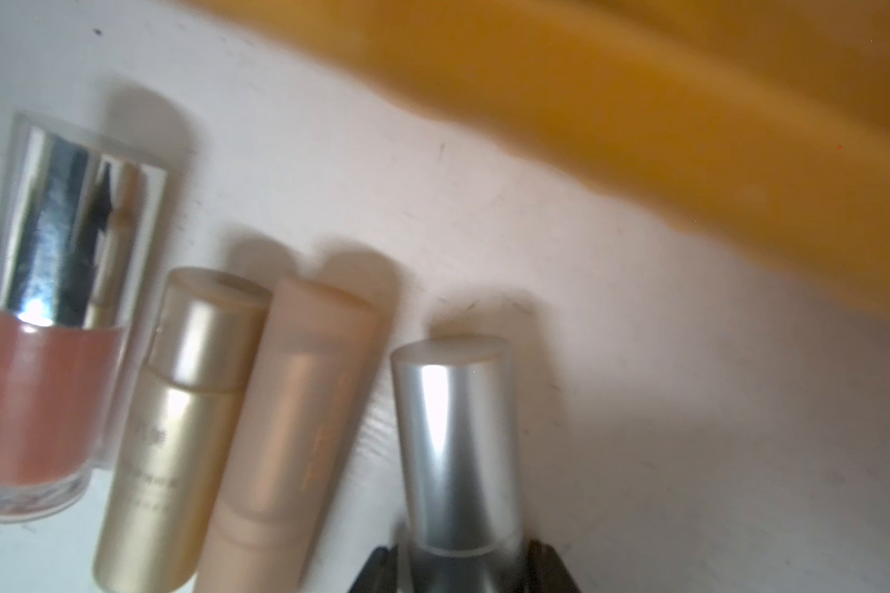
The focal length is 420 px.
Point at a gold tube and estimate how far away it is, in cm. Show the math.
Location: (192, 378)
Opposite edges: (126, 423), (227, 450)
Size in pixels = sqrt((227 - 126)^2 + (450 - 423)^2) = 105 px
Physical size: about 2.0 cm
Depth = focal length * physical size / size in pixels = 420 * 2.0 / 105 = 8.0 cm
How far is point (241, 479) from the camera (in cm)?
8.1
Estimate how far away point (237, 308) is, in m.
0.076
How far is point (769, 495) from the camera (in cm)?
8.8
